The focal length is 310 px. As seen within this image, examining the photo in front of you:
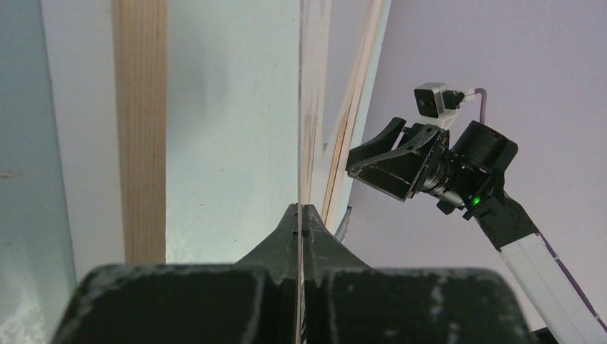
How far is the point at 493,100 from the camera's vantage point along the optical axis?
1.935 ft

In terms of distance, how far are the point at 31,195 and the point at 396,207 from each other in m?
0.75

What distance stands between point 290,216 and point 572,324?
49.4 centimetres

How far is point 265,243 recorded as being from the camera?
0.319ft

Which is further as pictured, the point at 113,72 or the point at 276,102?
the point at 276,102

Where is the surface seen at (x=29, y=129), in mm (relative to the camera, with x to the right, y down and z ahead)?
(-63, -10, 69)

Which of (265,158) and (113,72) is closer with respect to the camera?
(113,72)

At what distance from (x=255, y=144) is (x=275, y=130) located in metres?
0.03

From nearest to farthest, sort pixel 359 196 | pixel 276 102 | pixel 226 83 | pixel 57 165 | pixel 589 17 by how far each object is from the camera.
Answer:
pixel 57 165, pixel 226 83, pixel 276 102, pixel 589 17, pixel 359 196

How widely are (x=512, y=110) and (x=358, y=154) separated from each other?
14.99 inches

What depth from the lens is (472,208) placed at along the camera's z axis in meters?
0.43

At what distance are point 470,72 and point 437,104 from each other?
0.849 feet

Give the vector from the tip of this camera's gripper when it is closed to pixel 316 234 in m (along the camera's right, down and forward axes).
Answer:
(0.005, 0.002, -0.046)

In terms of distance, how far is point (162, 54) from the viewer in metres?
0.09

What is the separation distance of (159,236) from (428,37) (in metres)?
0.62

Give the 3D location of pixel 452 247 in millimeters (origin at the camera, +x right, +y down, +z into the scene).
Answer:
(357, 183, 744)

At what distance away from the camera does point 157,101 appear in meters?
0.10

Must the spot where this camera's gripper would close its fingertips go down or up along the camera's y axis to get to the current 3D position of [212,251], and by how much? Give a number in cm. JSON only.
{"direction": "down", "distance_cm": 2.4}

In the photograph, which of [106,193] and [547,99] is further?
[547,99]

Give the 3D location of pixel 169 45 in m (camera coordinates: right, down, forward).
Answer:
(-0.045, -0.042, 0.101)

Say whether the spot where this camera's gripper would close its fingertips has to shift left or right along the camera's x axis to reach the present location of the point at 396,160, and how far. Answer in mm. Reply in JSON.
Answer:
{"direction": "right", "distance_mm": 111}

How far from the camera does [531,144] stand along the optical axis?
597mm

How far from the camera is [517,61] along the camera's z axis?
1.810 ft

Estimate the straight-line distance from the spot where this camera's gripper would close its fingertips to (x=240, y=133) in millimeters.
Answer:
53

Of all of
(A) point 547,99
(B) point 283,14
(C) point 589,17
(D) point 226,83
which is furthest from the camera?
(A) point 547,99

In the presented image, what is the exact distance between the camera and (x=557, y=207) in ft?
2.05

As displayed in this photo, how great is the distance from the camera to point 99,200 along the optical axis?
0.09m
